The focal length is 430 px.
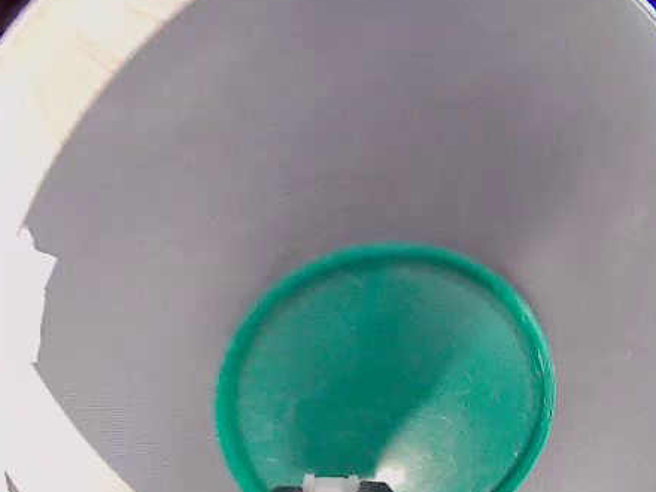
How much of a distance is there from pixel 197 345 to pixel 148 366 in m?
0.019

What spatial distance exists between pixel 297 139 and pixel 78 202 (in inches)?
3.05

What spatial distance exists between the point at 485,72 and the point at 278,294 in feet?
0.286

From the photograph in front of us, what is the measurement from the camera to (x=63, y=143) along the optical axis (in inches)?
4.66

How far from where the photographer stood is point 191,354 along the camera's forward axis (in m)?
0.104

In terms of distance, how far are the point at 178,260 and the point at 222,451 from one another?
53 mm

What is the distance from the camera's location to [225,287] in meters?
0.105

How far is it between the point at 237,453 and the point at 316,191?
7.2 cm

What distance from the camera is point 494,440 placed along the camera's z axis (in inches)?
3.66

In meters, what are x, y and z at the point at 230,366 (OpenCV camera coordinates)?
(-0.025, 0.030, 0.100)

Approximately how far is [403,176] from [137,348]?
8.7cm

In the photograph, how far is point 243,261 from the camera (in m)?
0.106

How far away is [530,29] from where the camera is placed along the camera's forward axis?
0.352ft

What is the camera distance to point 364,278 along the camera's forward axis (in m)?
0.100

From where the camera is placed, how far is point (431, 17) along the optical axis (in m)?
0.110

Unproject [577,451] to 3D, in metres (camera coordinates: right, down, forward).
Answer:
(0.077, 0.062, 0.091)

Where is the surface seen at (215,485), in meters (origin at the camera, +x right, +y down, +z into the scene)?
(-0.034, 0.069, 0.100)

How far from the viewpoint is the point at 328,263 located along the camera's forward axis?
0.324 feet
